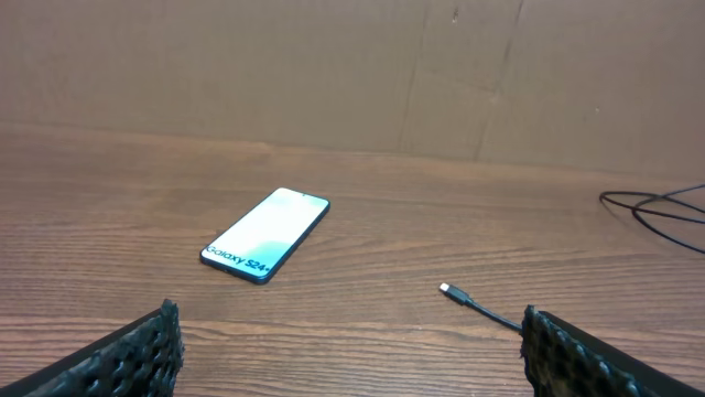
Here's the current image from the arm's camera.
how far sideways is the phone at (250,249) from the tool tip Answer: For the phone at (250,249): 10.1 centimeters to the left.
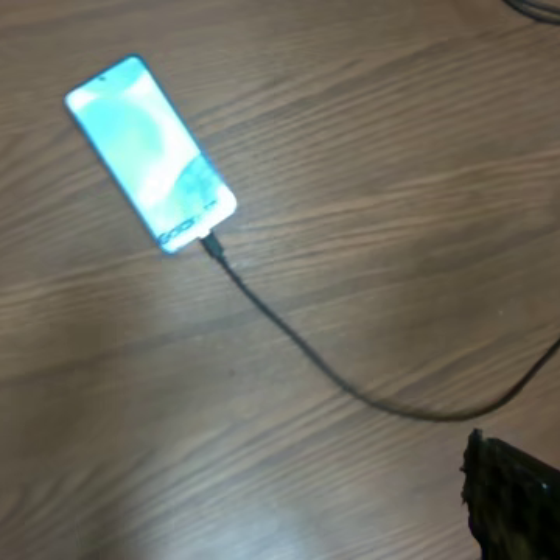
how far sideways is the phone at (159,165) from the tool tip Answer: For the phone at (159,165): 5.6 centimeters to the left.
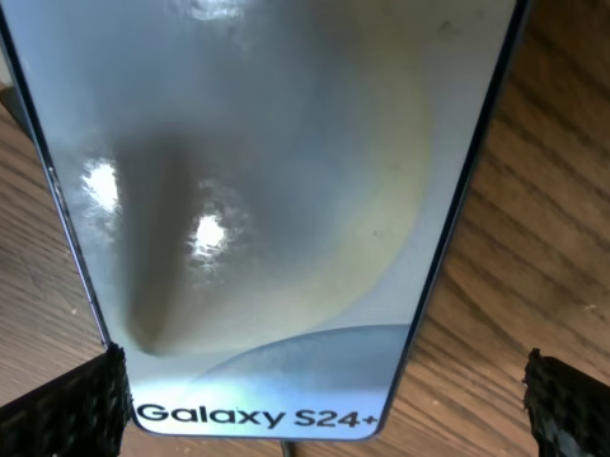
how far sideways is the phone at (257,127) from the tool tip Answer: For the phone at (257,127): 1.0 centimeters to the left.
